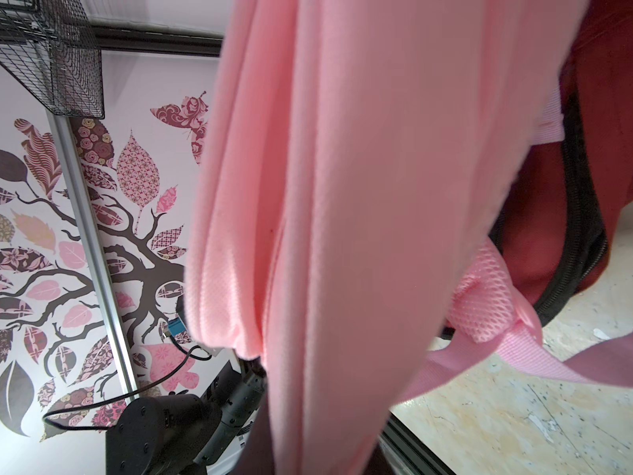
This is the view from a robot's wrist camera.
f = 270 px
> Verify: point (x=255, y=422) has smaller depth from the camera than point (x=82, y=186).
Yes.
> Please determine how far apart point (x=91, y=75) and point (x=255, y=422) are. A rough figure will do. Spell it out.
Seventy-six centimetres.
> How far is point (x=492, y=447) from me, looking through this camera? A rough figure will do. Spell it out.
Thirty centimetres.
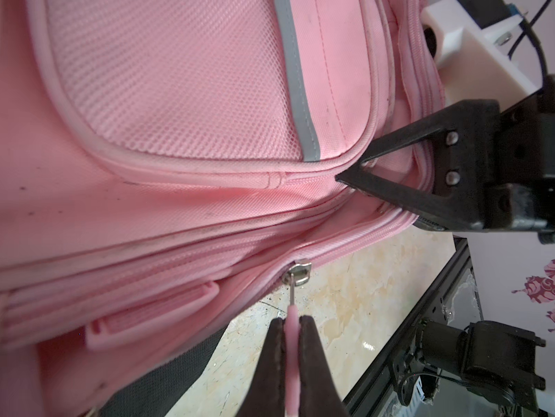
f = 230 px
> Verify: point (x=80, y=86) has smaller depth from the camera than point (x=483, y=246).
Yes.
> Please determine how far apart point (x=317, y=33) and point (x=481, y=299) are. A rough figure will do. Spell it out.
Seventy-five centimetres.
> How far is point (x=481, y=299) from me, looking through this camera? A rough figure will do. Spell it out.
Fifty-eight centimetres.
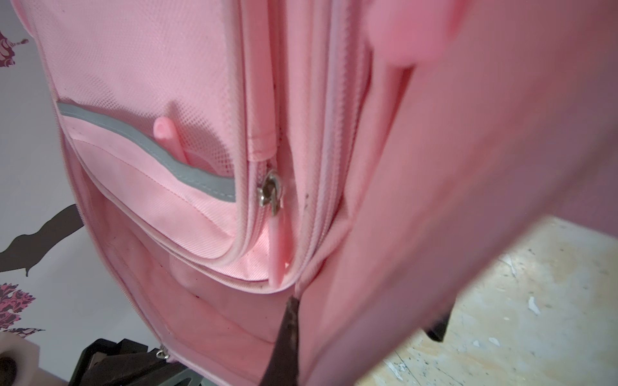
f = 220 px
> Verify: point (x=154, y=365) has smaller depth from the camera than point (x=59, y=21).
Yes.
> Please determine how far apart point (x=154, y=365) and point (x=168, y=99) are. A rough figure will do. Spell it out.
Nine centimetres.
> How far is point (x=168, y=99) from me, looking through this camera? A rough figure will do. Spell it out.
Nine centimetres.
